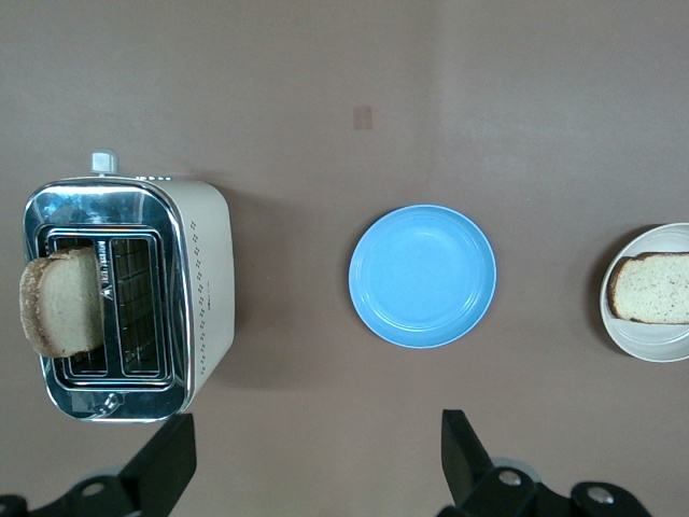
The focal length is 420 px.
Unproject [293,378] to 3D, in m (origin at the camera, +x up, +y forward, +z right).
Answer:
(-0.169, 0.611, -0.080)

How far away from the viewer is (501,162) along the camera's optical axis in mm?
556

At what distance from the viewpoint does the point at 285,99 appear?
1.768 feet

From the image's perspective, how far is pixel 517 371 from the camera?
611 mm

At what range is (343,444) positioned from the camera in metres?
0.632

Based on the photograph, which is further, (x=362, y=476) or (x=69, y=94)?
(x=362, y=476)

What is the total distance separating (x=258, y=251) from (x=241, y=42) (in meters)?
0.269

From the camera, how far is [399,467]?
0.640m

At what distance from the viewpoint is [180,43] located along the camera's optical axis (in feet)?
1.723

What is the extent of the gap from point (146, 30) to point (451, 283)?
0.515 meters

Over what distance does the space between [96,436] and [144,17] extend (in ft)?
1.952

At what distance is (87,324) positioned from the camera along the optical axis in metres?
0.406

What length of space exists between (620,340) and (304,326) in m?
0.446

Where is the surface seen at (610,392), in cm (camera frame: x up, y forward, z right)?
(-19.4, 61.8, 39.3)

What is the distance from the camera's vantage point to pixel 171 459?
0.424ft

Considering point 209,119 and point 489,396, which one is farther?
point 489,396

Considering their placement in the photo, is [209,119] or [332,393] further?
[332,393]

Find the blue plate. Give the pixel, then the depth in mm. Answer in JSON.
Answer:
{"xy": [422, 275], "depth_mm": 577}
